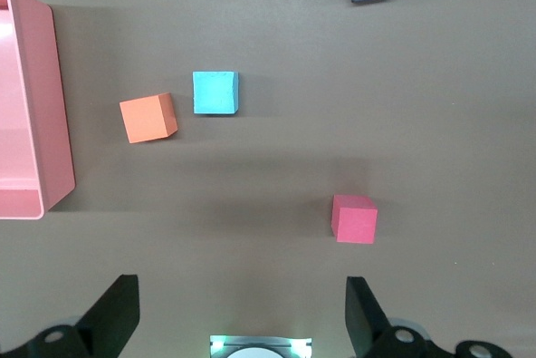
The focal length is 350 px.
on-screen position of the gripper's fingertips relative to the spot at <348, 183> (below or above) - Below.
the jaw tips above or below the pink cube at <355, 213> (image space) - Below.
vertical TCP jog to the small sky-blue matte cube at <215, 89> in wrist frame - Up: 121 mm.
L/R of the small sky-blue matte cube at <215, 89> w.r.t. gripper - Left.
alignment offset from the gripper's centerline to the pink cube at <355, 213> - Right: 148 mm; down: 67 mm.
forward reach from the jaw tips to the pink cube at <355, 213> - 376 mm.
